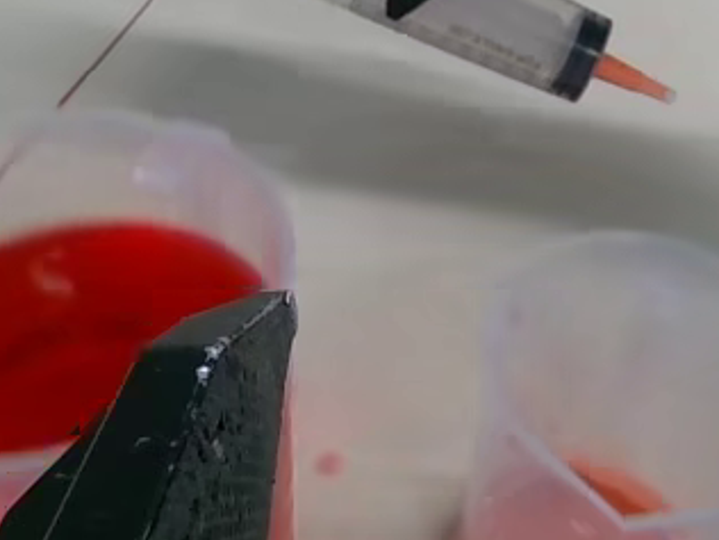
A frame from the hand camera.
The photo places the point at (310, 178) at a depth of 0.345m.
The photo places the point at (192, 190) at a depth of 0.199m.
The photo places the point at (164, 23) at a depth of 0.424m.
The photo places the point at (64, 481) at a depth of 0.066m.
